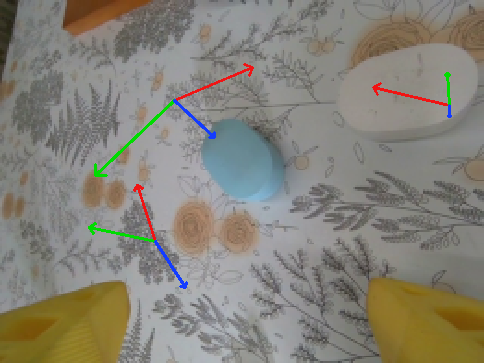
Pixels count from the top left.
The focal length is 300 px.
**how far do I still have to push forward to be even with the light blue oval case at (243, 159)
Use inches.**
3.9 in

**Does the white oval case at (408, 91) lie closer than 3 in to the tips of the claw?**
no

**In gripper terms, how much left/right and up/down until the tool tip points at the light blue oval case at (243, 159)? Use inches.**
left by 0.0 in / up by 0.3 in

